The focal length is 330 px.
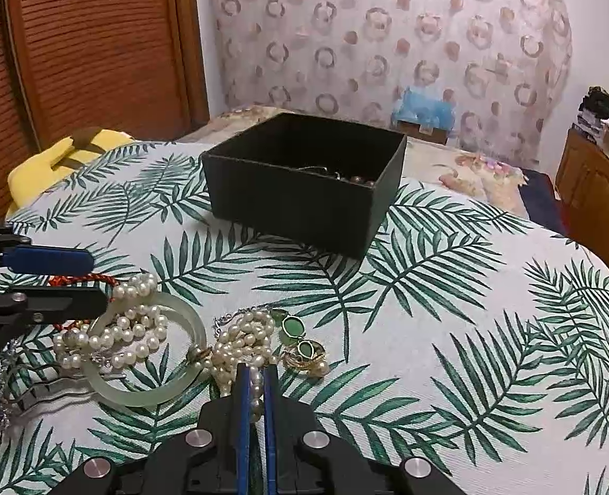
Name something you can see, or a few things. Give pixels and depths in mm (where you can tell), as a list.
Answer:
- small-pearl necklace (245, 345)
- black box (301, 203): 213 mm
- palm-leaf cloth (470, 335): 174 mm

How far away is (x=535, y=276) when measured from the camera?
0.720ft

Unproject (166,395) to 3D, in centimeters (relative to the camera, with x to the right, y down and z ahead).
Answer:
(-6.6, 7.1, 13.5)

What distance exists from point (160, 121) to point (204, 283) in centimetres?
121.8

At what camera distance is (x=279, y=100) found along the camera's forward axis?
2.120 m

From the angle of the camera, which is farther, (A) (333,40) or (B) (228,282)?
(A) (333,40)

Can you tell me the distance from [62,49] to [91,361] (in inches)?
40.12

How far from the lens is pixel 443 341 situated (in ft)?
0.560

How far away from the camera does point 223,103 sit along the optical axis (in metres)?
2.254

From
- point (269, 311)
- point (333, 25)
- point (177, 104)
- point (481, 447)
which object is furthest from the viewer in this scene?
point (333, 25)

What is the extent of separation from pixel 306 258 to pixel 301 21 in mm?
2110

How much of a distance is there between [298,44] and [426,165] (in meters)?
1.343

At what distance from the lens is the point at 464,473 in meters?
0.111

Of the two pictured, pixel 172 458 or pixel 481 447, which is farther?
pixel 481 447

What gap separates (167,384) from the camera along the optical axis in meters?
0.140

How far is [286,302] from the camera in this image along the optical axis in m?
0.191

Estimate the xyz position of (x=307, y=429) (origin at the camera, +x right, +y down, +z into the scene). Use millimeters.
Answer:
(2, 51, 82)

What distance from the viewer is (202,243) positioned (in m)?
0.234
